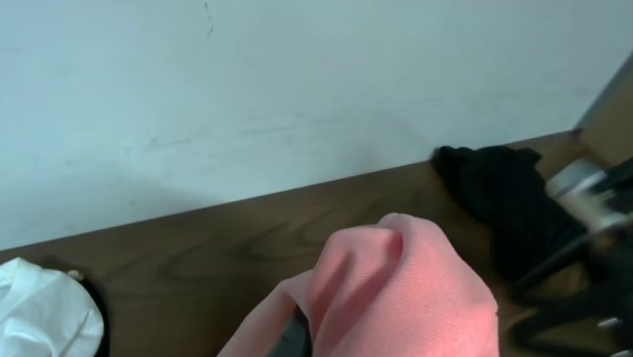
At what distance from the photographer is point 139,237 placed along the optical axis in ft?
1.802

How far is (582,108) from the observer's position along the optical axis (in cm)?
88.0

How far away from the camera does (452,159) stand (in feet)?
2.354

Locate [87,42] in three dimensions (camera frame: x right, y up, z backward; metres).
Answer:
(-0.233, 0.139, -0.373)

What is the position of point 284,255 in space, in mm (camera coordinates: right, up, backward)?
(-50, -119, -560)

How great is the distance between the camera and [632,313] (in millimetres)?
202

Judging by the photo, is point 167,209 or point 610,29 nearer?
point 167,209

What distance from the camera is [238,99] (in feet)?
1.601

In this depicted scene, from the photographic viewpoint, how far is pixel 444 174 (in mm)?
732

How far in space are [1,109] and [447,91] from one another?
62.5 cm

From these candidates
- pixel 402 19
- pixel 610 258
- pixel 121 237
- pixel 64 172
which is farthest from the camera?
pixel 121 237

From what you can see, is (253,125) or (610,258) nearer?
(610,258)

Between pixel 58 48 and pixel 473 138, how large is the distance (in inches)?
28.58

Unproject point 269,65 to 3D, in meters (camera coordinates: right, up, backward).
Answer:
(-0.060, 0.145, -0.472)

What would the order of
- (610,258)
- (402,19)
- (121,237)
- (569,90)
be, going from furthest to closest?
(569,90)
(121,237)
(402,19)
(610,258)

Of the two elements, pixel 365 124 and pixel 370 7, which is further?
pixel 365 124

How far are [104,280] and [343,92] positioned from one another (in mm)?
428

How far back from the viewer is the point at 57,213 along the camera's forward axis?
0.498m

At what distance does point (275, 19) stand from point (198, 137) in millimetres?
187

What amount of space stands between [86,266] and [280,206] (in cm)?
29.7

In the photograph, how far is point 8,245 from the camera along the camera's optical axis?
50.3 centimetres

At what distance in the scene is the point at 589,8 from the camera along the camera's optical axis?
0.642 meters

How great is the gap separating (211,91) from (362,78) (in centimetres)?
22.2
